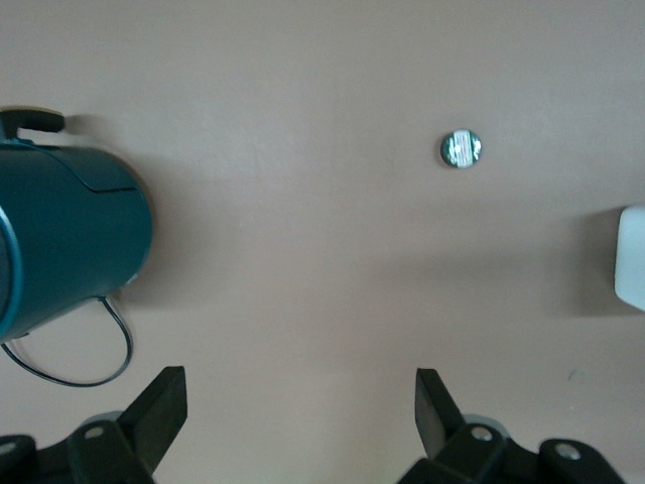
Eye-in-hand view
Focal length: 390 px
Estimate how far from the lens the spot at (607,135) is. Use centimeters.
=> 54.7
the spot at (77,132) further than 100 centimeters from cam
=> No.
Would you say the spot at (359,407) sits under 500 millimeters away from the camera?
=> No.
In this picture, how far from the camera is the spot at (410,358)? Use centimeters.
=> 62.5
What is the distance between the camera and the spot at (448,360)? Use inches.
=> 24.5
